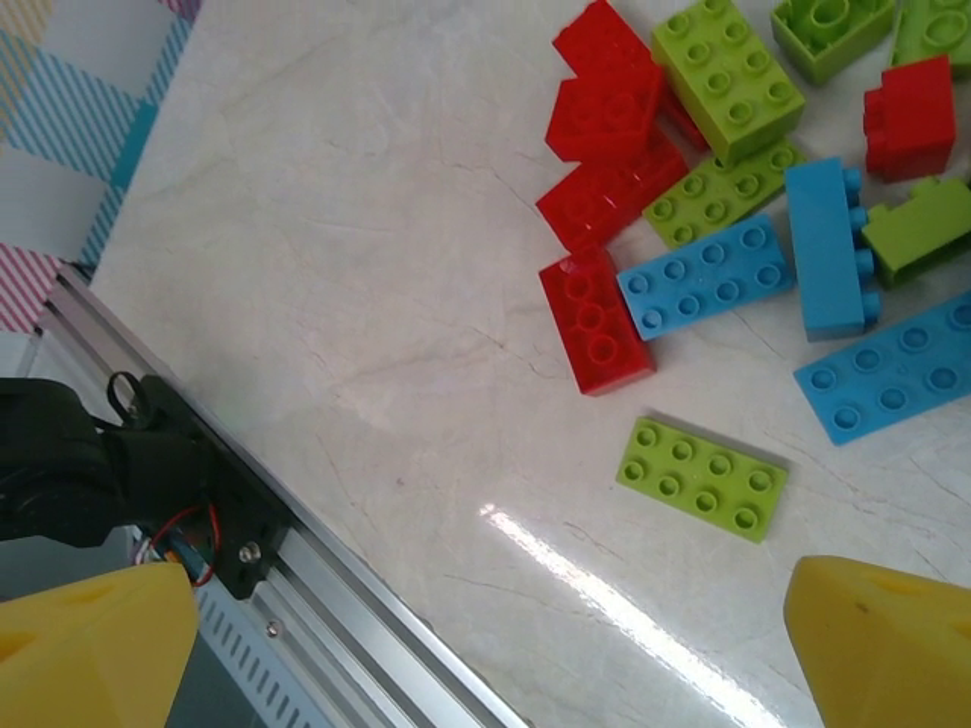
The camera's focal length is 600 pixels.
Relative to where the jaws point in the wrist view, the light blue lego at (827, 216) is 26 millimetres up.
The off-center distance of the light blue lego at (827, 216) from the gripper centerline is 126 millimetres right.
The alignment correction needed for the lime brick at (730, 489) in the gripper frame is 101 millimetres right and 80 millimetres down.
